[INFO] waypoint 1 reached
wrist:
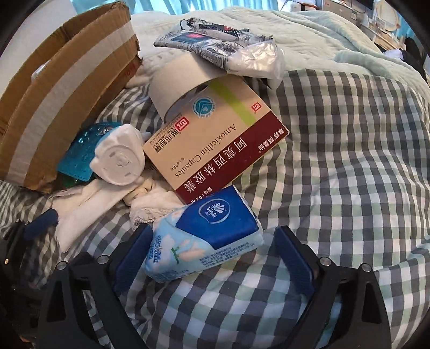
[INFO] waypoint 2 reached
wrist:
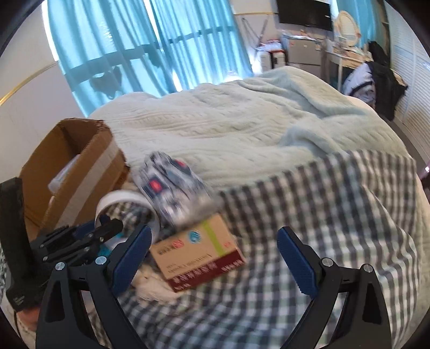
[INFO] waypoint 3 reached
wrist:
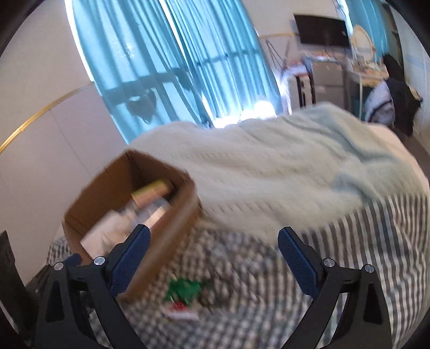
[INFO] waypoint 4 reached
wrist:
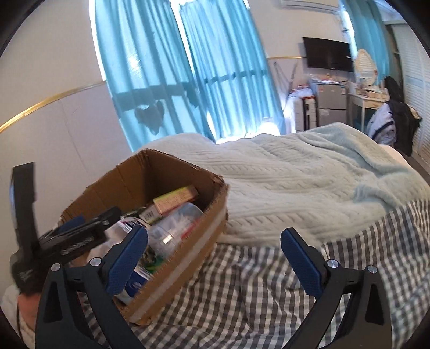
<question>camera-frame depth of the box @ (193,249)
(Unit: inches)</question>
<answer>about 8.8 inches</answer>
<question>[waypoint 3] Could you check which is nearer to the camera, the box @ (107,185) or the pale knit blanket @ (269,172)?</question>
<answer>the box</answer>
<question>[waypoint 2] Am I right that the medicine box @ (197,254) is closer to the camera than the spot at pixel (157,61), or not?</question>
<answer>yes</answer>
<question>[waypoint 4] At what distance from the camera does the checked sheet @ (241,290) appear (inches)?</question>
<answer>about 9.2 inches</answer>
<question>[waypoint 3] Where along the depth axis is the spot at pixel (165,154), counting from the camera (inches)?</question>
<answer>about 25.1 inches</answer>
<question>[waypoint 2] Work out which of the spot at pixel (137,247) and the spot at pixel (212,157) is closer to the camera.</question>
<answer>the spot at pixel (137,247)</answer>
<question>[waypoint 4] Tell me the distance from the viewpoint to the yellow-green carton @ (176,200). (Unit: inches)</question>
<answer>about 11.1 inches</answer>
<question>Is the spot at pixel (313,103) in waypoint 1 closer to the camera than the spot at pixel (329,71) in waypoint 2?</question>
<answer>yes</answer>
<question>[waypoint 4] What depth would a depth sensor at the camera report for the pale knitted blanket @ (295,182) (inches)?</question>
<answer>about 16.9 inches</answer>
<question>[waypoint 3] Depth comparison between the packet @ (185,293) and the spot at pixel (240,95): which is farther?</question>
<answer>the spot at pixel (240,95)</answer>
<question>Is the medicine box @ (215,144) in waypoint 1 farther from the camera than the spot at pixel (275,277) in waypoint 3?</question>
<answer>no</answer>
